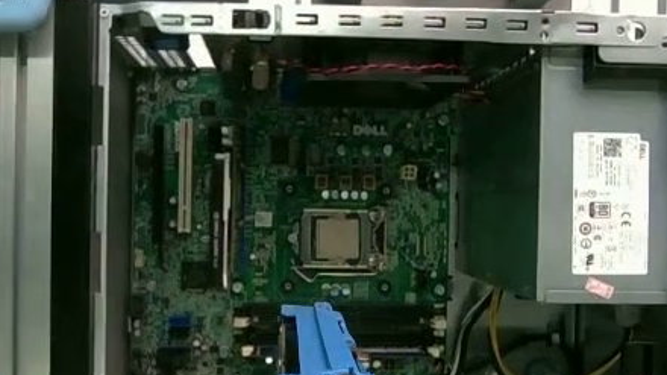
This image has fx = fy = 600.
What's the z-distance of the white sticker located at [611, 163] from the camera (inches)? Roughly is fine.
about 13 inches
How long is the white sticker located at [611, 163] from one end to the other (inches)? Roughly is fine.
about 3 inches
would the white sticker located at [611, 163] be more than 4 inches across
no
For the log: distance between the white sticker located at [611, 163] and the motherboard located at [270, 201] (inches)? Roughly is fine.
about 9 inches
